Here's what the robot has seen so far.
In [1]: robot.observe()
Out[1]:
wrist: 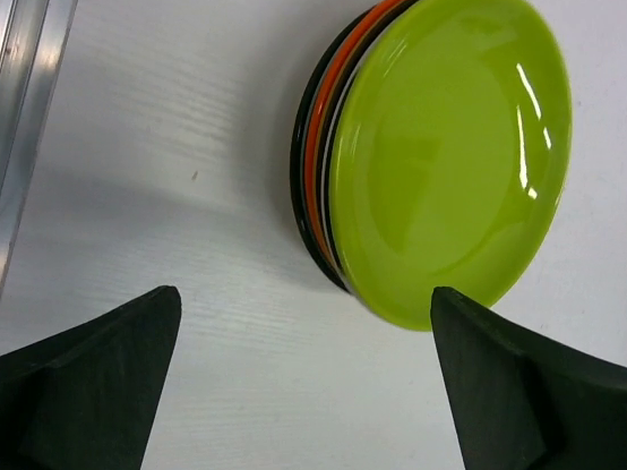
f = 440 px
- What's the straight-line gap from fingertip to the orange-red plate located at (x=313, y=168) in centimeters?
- Close to 5.1 cm.
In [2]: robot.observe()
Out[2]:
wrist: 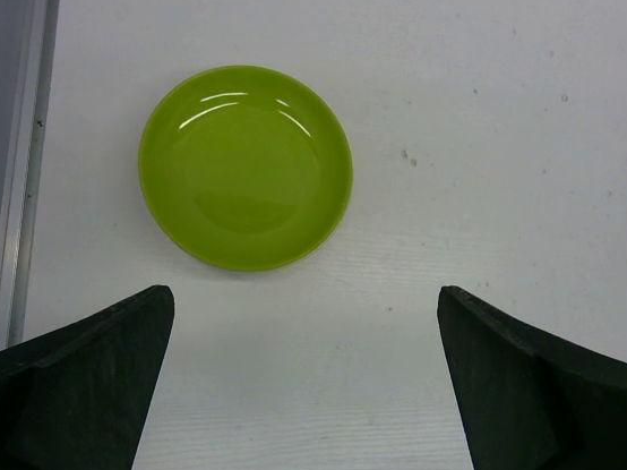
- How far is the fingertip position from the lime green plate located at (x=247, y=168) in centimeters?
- It measures 22.0 cm.
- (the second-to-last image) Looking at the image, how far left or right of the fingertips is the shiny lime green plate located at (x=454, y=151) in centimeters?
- About 7.3 cm right.
